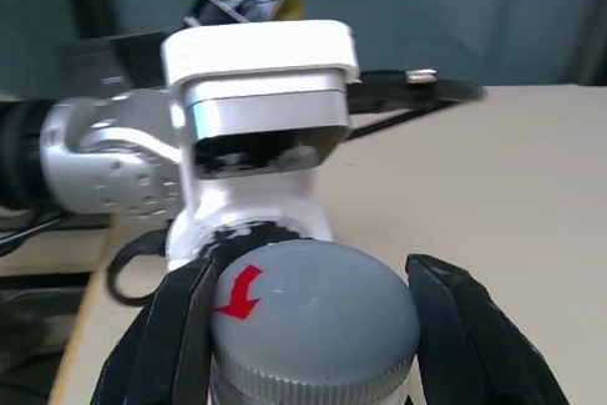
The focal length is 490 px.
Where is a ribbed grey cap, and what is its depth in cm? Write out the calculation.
Location: (317, 327)
Edges: (213, 327), (419, 327)
Apparent span = 419 − 213 = 206 px
Physical span ≈ 4.5 cm
Distance = focal length × physical span ÷ apparent span = 490 × 4.5 ÷ 206 = 10.7 cm
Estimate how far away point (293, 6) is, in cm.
61.6
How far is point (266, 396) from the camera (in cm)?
9.8
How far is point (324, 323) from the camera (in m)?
0.102
